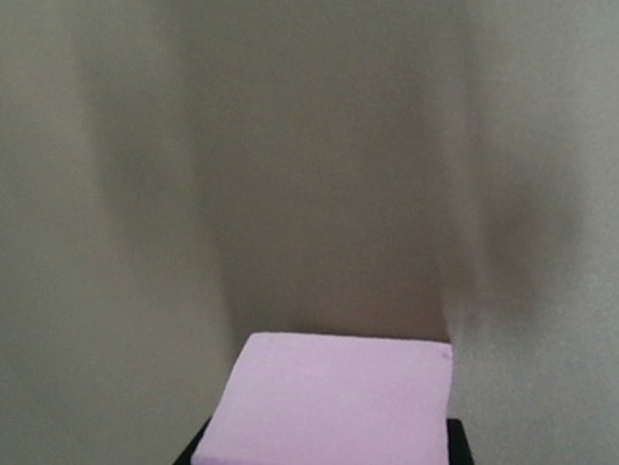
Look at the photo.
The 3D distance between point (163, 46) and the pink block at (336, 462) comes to 0.135 m.
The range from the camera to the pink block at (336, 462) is 0.126 m.
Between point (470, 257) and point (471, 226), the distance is 0.009 m.
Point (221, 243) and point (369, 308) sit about 0.053 m from each other.
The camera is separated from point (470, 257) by 0.170 m.
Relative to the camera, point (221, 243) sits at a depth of 0.203 m.
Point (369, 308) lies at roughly 0.187 m from the camera.
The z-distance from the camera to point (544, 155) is 0.155 m.
